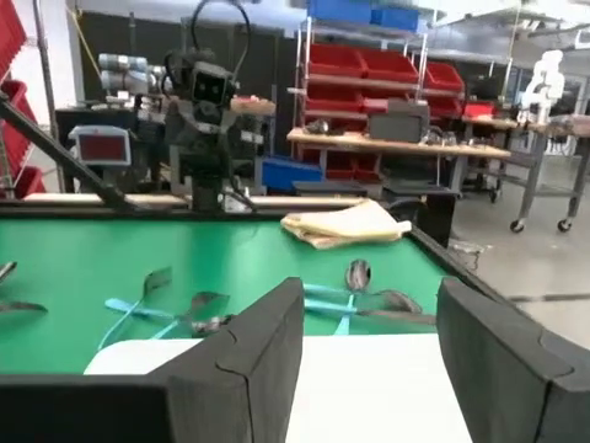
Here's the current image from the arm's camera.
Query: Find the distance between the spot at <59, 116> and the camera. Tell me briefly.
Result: Relative to the camera, the spot at <59, 116> sits at a depth of 247.0 cm.
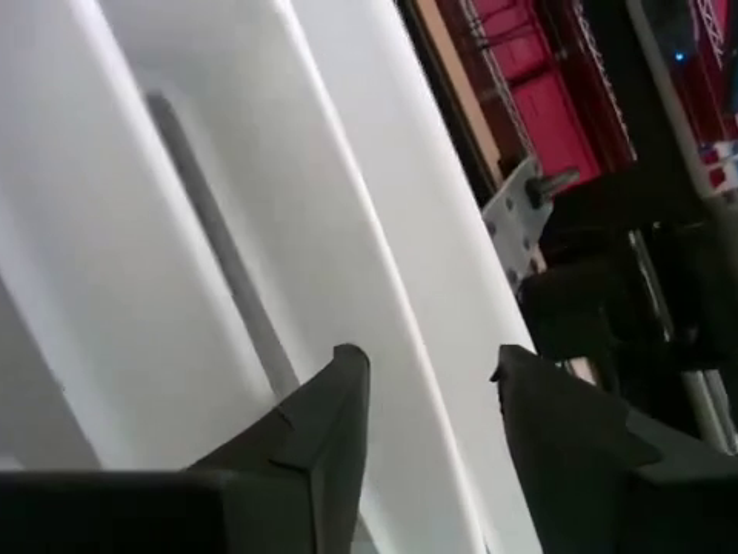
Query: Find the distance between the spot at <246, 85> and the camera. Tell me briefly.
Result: Relative to the camera, the spot at <246, 85> sits at a depth of 14.0 cm.
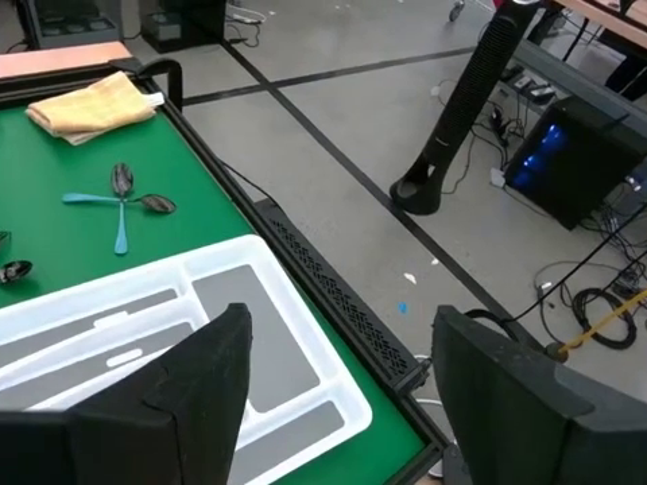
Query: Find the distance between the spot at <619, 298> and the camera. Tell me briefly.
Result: Relative to the camera, the spot at <619, 298> sits at a depth of 209.6 cm.
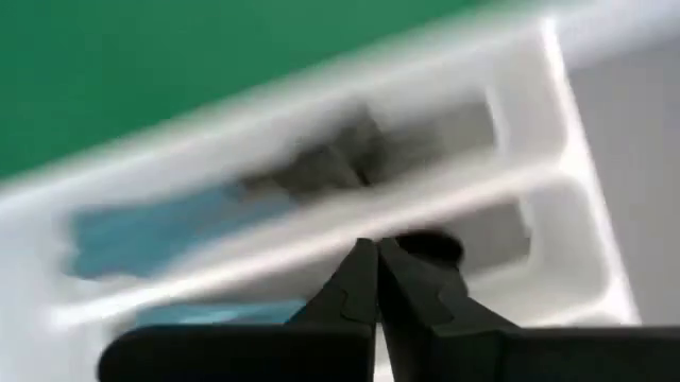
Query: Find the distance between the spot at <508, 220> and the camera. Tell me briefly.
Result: Relative to the camera, the spot at <508, 220> sits at a depth of 16.7 cm.
